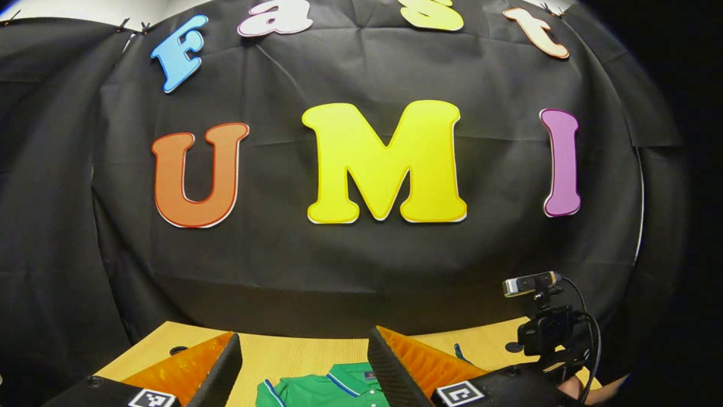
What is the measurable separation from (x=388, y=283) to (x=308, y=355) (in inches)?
9.93

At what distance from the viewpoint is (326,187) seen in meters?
0.47

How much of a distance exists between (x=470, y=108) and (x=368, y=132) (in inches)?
10.48

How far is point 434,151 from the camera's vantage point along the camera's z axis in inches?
19.15

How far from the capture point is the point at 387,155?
47.8 centimetres

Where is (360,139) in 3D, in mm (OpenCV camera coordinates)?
(2, -147, 475)

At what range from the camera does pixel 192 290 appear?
45.1 centimetres

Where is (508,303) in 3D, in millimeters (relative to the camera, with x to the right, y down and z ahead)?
(417, 282, 520)

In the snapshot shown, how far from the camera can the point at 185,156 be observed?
459 mm

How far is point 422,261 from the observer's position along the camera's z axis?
489mm

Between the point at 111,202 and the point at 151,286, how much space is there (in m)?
0.32

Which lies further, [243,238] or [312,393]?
[243,238]

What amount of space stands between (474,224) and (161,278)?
793 millimetres

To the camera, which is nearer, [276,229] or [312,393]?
[312,393]

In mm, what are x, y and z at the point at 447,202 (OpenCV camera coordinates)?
(183, -5, 491)

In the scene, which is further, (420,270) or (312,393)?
(420,270)

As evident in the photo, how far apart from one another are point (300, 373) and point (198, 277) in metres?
0.35

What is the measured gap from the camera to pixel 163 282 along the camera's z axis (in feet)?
1.45

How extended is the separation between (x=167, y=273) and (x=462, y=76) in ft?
3.08

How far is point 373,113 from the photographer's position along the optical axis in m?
0.48

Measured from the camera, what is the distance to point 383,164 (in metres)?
0.48
